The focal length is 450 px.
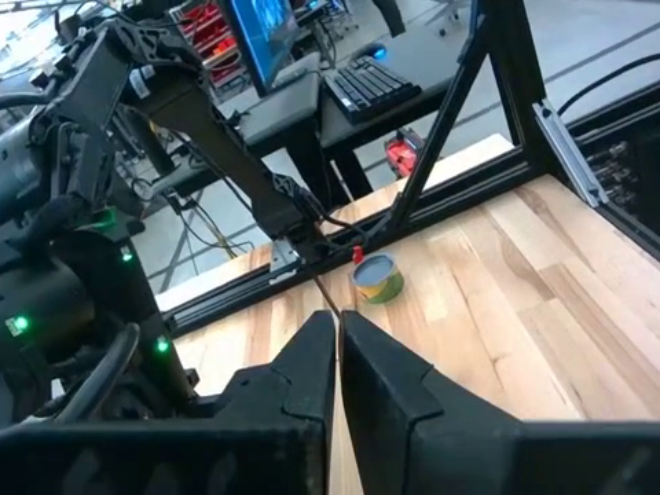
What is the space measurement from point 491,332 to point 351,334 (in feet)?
1.429

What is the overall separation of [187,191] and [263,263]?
1.374ft

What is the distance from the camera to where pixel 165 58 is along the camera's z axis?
1.337 ft

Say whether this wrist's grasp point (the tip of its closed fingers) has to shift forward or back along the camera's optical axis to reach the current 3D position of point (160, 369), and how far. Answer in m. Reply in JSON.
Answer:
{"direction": "forward", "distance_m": 0.151}

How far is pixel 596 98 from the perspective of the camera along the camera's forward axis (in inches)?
29.58

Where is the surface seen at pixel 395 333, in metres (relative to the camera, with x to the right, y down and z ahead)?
(0.078, 0.105, 0.549)

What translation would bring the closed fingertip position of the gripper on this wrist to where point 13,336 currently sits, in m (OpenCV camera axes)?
(-0.134, 0.017, 0.064)

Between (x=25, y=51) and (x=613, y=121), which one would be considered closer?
(x=613, y=121)

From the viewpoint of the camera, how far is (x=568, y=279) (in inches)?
19.52

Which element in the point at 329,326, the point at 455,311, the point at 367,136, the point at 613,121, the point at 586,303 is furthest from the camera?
the point at 367,136

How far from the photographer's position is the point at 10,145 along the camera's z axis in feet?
0.759

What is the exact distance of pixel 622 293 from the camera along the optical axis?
454 mm

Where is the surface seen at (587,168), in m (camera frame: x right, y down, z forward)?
(0.317, -0.097, 0.573)

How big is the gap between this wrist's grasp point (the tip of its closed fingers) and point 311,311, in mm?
554

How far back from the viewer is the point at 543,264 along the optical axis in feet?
1.731

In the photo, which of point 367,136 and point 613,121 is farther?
point 367,136

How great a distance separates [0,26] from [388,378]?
639.0cm

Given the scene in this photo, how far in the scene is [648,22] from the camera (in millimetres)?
3026

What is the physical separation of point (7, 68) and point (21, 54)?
230 millimetres

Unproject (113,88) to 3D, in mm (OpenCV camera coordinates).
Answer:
(-159, -117, 315)

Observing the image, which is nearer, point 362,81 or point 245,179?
point 245,179

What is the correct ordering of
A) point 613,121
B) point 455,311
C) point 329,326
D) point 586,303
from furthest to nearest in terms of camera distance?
point 613,121
point 455,311
point 586,303
point 329,326

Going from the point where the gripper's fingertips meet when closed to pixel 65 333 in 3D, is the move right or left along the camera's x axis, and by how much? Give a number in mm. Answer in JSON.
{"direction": "left", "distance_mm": 127}

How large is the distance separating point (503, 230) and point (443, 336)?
0.185 m

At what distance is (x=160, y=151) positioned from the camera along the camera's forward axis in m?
1.103

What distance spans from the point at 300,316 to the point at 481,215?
11.83 inches

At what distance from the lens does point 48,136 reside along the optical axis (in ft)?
0.763
